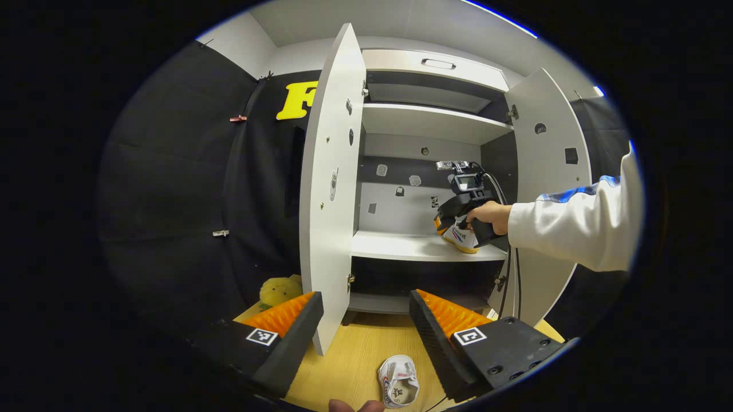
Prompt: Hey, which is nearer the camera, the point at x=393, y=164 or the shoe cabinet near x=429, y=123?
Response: shoe cabinet near x=429, y=123

